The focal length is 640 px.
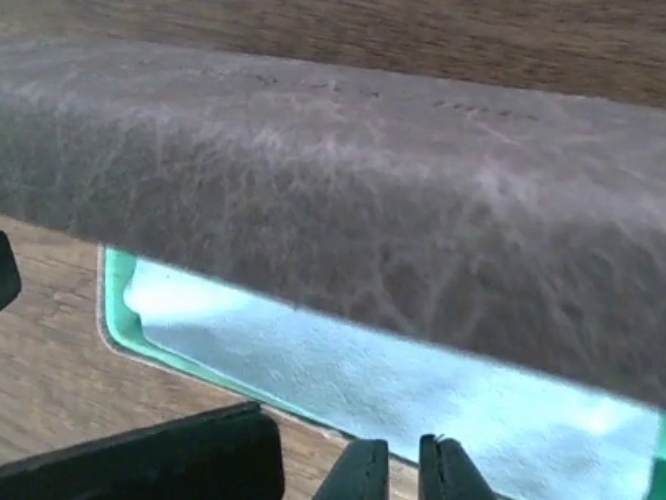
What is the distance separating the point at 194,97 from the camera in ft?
0.254

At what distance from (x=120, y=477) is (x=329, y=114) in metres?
0.044

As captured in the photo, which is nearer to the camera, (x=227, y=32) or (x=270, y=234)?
(x=270, y=234)

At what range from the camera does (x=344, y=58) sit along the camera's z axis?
0.150 meters

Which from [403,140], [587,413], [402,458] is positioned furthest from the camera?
[402,458]

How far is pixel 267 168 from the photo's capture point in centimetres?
6.3

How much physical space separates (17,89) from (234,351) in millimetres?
97

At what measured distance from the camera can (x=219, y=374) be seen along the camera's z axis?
0.170 meters

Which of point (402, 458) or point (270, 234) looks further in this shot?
point (402, 458)

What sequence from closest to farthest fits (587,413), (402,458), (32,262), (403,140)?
(403,140)
(587,413)
(402,458)
(32,262)

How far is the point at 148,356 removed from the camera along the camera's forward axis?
179 mm

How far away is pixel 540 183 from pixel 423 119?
2.3 cm

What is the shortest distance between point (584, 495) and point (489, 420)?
0.077 ft

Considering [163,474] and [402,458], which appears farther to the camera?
[402,458]

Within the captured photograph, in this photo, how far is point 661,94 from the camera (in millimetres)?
117

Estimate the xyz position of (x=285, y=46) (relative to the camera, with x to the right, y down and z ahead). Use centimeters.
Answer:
(-1.1, -5.0, 15.7)

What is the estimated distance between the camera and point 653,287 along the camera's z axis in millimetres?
47

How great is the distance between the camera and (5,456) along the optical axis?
0.800 feet

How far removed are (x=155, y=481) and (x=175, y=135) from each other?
0.036 metres

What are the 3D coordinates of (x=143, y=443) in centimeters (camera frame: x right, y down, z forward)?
(-2.0, 2.1, 7.2)

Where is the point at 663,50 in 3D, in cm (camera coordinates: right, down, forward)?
(6.3, -3.8, 11.6)

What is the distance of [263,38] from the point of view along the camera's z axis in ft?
0.525
